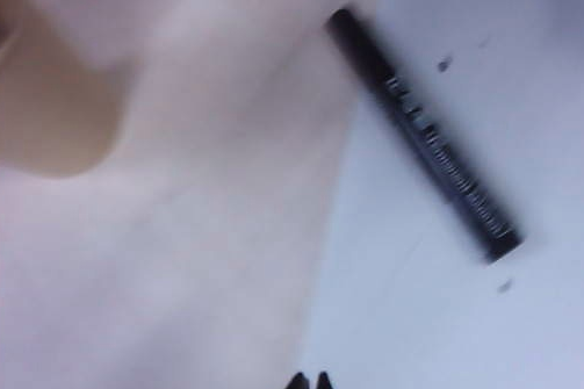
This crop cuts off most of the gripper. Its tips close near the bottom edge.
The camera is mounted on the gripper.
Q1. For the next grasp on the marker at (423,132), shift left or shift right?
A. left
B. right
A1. B.

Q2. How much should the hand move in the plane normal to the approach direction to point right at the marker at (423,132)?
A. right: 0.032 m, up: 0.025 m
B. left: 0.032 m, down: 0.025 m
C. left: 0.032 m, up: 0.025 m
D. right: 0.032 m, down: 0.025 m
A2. D.

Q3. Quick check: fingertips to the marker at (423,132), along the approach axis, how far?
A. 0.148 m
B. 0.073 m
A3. A.

